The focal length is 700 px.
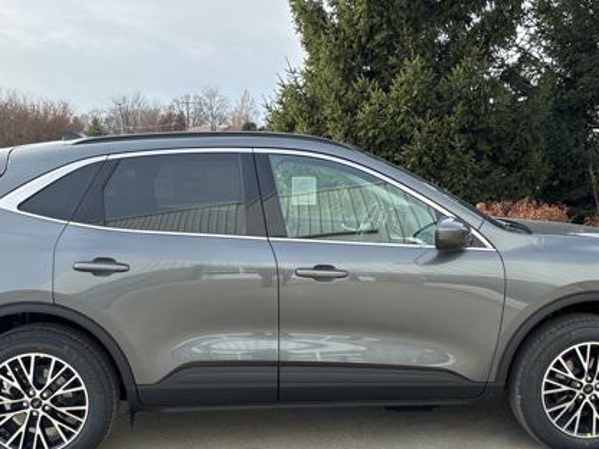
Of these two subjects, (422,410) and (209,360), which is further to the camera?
(422,410)

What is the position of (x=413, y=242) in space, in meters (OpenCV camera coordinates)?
(0.61, 0.10, 3.71)

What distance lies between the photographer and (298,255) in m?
3.63

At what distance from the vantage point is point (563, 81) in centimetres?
1223

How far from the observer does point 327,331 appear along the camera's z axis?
11.9ft

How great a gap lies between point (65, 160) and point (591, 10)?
10655mm

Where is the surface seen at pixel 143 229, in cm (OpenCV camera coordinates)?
(-82, 3, 368)

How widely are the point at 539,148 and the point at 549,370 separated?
6.73 metres

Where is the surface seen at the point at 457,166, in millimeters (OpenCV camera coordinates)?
(2097, -775, 9260)

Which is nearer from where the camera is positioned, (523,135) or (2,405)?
(2,405)

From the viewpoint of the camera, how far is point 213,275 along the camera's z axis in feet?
11.8

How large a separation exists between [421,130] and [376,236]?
5695mm

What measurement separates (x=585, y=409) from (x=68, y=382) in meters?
2.76

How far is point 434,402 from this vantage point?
3.77 metres

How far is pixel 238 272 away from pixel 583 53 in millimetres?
10242

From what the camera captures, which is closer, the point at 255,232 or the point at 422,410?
the point at 255,232

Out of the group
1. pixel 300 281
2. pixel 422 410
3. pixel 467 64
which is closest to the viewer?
pixel 300 281

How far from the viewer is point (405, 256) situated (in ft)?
12.0

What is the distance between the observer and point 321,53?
32.3 ft

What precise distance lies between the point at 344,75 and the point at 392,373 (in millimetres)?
6810

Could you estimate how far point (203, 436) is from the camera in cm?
415

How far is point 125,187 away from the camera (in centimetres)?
377

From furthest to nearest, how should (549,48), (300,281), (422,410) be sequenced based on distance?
(549,48) → (422,410) → (300,281)
